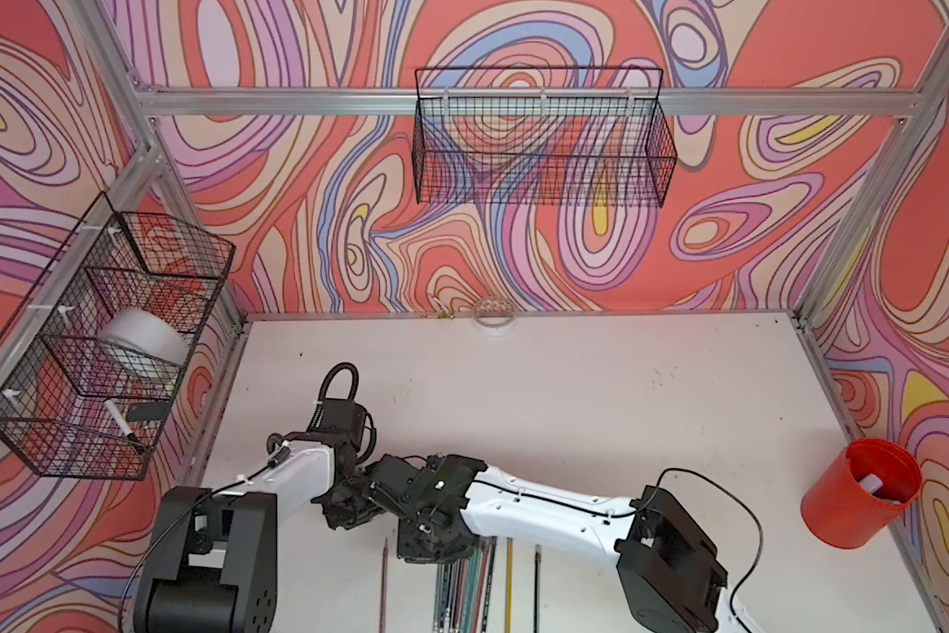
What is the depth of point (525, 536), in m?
0.602
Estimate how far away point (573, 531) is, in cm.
56.7
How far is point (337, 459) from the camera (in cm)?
70.1
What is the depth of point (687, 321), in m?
1.232
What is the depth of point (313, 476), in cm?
64.7
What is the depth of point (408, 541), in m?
0.789
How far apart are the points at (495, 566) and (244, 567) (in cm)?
48.3
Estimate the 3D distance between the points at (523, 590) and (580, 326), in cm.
55.5
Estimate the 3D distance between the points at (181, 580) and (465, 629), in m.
0.456
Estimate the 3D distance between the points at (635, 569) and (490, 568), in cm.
41.1
